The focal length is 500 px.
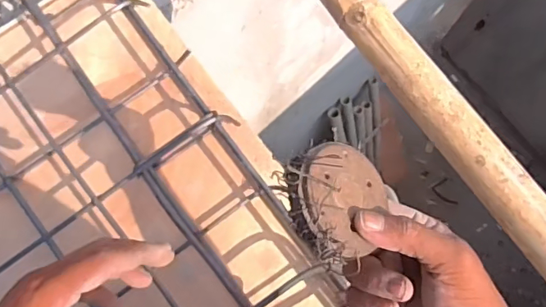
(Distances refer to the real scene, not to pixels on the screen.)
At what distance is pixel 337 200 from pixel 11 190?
1.603 ft

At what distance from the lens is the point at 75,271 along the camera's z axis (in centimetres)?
31.6

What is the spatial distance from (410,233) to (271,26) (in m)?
1.05

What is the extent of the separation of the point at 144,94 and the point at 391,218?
461 millimetres

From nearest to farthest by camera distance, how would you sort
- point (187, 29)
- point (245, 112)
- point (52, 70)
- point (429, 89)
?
point (429, 89) → point (52, 70) → point (187, 29) → point (245, 112)

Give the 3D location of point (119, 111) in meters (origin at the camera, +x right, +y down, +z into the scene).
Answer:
(-0.200, -0.055, 0.654)

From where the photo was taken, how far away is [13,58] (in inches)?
26.39

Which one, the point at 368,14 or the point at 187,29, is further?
the point at 187,29

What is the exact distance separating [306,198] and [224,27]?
0.90m

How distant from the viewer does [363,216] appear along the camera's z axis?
287 millimetres

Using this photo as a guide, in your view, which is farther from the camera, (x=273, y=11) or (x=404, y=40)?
(x=273, y=11)

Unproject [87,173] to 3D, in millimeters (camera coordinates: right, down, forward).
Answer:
(-237, 26, 642)

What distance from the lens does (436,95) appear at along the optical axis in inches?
20.55

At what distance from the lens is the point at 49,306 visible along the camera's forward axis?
0.30m

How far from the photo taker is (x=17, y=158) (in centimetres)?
65.1

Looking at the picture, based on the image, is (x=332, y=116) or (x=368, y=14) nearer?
(x=368, y=14)

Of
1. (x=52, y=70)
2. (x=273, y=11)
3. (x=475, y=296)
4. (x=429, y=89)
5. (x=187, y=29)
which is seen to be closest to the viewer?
(x=475, y=296)

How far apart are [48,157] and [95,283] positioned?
1.209 ft

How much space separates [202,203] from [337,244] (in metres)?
0.39

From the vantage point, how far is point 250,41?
4.102 feet

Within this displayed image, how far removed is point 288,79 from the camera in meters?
1.75

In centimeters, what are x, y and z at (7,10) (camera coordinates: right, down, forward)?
(-39.9, -21.5, 75.6)

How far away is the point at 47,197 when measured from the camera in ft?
2.09
